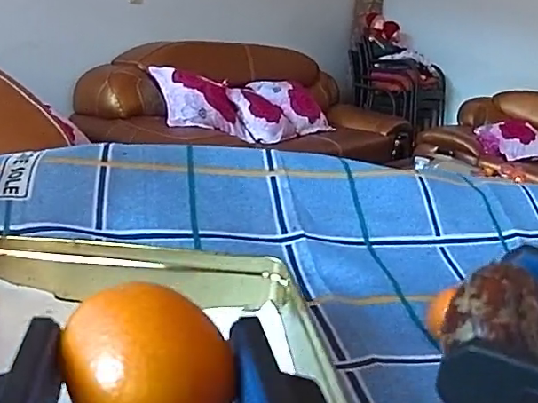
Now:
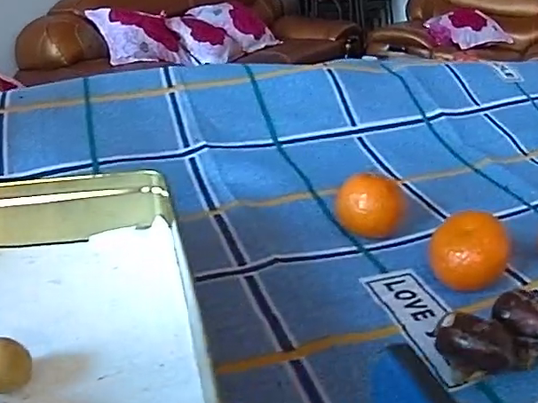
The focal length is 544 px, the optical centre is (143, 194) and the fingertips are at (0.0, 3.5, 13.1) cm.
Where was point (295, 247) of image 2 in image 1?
[389, 349]
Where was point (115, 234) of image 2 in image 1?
[222, 312]
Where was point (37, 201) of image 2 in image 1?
[147, 266]
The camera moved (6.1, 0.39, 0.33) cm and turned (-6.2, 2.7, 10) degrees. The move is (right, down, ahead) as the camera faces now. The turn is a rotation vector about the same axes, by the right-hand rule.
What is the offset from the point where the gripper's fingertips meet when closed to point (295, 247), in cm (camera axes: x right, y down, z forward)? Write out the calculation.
In image 1: (389, 349)
Lens distortion: too large to triangulate
Depth ≈ 32.5 cm
Right of the camera ≈ 9.4 cm
Down from the camera ≈ 3.2 cm
Offset = (right, down, depth) − fingertips = (9.4, 3.2, 32.5) − (0.0, 3.5, 13.1) = (9.4, -0.3, 19.4) cm
Is that point where the fingertips would close? no
